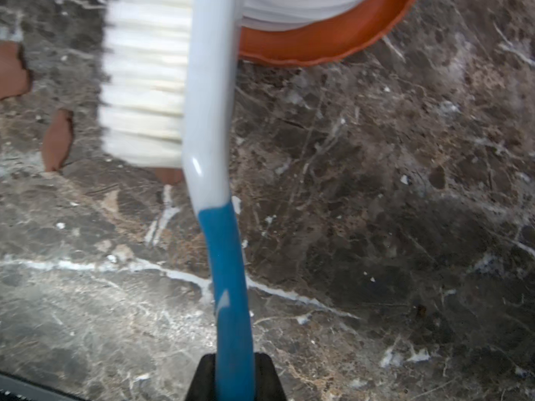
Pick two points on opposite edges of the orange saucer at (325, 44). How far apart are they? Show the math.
Actual size ≈ 11.9 cm
Edge pixels: (244, 58), (410, 5)
Apparent size = √((410 - 244)² + (58 - 5)²) = 174 px
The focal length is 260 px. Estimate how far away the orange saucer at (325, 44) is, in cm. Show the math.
Depth = focal length · actual size / apparent size = 260 · 11.9 / 174 = 17.8 cm
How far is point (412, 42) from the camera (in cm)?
20.4
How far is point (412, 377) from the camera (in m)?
0.206
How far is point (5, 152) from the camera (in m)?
0.168
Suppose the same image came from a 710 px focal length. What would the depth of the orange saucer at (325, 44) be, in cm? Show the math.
Depth = focal length · actual size / apparent size = 710 · 11.9 / 174 = 48.6 cm
